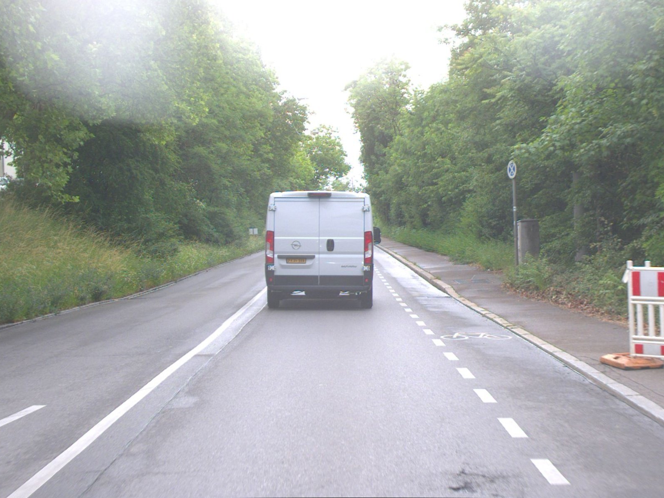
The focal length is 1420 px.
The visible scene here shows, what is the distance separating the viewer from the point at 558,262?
110ft

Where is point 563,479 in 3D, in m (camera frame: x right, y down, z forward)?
(1.40, 1.38, 8.58)

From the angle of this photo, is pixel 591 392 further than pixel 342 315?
No

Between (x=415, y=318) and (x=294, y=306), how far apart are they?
3748 millimetres

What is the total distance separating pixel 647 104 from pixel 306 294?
7119mm

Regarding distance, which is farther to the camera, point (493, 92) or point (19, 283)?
point (493, 92)

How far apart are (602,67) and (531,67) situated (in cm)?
641

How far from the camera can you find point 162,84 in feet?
136

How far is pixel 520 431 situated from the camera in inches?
415

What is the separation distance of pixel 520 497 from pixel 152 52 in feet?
96.7

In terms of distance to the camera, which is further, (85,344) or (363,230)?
(363,230)

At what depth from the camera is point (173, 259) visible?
4404cm

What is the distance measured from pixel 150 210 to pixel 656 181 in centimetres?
2623

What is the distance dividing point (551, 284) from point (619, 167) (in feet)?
10.7

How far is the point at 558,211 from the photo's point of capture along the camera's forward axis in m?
34.3

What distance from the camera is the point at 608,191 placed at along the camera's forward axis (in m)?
29.3

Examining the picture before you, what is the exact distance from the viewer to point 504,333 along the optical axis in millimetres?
19866

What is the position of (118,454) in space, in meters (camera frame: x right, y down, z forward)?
(-1.43, 1.37, 9.56)

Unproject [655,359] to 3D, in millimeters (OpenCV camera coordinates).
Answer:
(3258, 1107, 14291)

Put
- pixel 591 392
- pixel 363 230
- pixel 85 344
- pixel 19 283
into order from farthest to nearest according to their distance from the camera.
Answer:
pixel 363 230
pixel 19 283
pixel 85 344
pixel 591 392

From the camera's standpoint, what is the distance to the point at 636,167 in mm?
27830

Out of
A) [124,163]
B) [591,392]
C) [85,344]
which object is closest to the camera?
[591,392]

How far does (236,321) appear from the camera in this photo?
22628 millimetres
